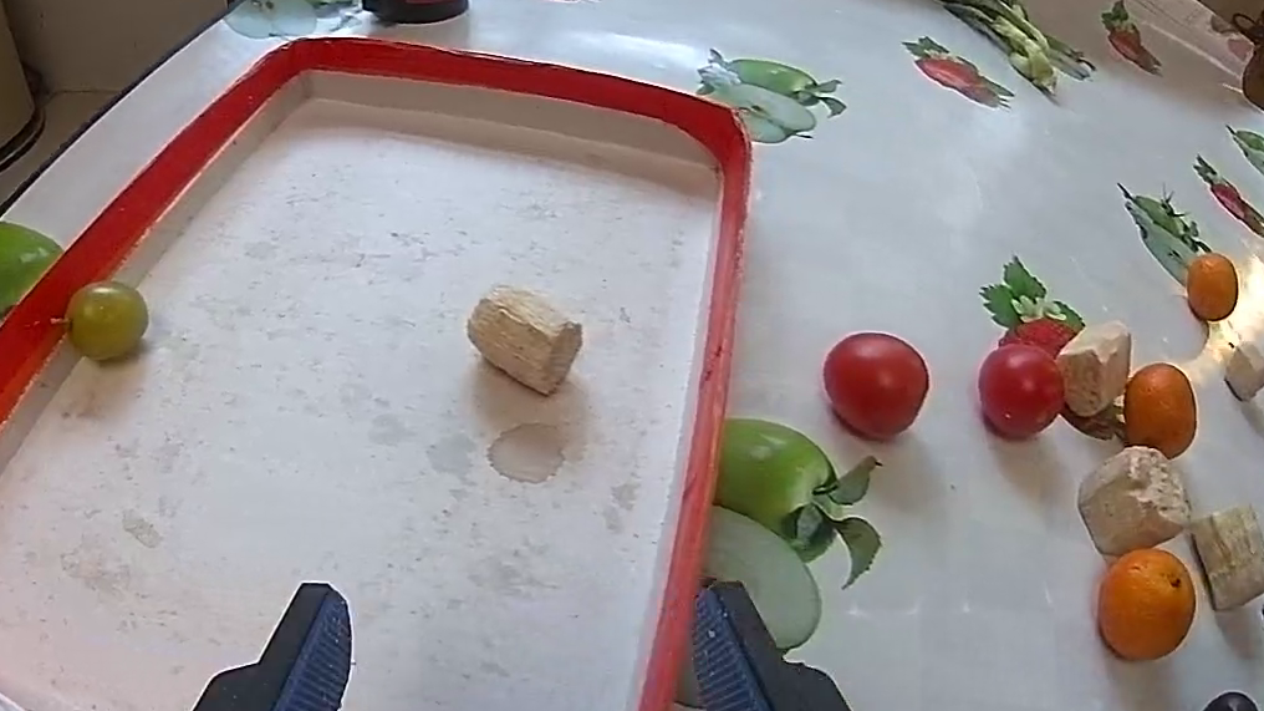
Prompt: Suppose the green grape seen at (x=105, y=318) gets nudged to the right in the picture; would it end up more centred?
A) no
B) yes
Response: B

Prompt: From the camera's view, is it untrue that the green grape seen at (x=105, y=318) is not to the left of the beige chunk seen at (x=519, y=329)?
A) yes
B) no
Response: A

